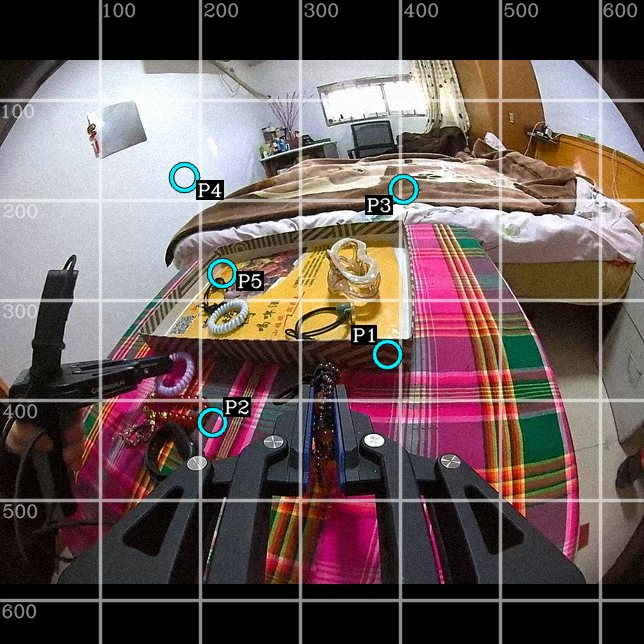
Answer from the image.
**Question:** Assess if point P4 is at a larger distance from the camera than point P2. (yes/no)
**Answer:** yes

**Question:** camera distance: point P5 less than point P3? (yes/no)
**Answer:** yes

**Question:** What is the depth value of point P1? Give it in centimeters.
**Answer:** 17.3 cm

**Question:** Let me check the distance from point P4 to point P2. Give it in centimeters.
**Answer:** 191.7 cm

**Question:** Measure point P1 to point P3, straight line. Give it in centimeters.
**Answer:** 80.1 cm

